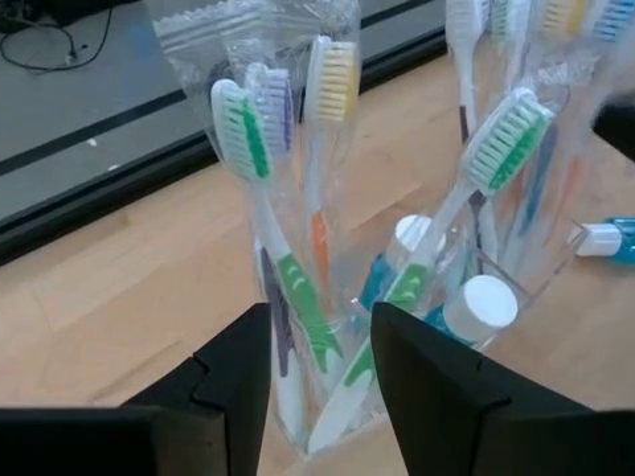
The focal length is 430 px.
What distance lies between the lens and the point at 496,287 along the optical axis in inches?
7.02

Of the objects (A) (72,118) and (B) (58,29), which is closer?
(A) (72,118)

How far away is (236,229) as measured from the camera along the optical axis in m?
0.30

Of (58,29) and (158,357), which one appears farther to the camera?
(58,29)

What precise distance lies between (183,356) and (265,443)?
0.07 m

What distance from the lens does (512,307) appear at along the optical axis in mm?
176

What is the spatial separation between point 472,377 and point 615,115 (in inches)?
5.99

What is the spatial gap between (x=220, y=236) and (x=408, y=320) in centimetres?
22.0

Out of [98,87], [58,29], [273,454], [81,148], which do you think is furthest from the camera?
[58,29]

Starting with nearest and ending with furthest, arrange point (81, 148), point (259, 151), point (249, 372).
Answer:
point (249, 372) → point (259, 151) → point (81, 148)

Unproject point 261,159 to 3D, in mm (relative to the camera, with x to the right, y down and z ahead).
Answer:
(-17, -24, 128)

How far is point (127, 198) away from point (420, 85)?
28.5cm

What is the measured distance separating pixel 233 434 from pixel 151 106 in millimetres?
1753

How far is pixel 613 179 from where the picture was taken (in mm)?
365

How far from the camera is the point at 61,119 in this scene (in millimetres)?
1524

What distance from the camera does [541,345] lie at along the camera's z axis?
0.27 meters

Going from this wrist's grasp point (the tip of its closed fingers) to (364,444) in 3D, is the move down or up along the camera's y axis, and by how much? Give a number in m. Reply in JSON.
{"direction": "down", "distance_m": 0.089}

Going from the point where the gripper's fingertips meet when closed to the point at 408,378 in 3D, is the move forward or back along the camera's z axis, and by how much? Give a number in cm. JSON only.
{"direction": "back", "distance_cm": 2.6}

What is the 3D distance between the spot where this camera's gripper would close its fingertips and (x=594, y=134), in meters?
0.15

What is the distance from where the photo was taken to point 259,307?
102mm

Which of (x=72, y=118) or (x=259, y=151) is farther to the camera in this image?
(x=72, y=118)

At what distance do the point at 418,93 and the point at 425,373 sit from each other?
0.38 metres

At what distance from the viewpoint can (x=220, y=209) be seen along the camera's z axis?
30.8cm

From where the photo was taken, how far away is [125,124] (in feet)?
5.04

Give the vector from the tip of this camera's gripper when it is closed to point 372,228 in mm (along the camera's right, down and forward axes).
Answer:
(38, -27, 202)

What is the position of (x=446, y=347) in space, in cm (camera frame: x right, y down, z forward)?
(2.3, 2.0, 8.1)

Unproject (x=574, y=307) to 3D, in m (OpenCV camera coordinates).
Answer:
(0.166, 0.045, 0.291)
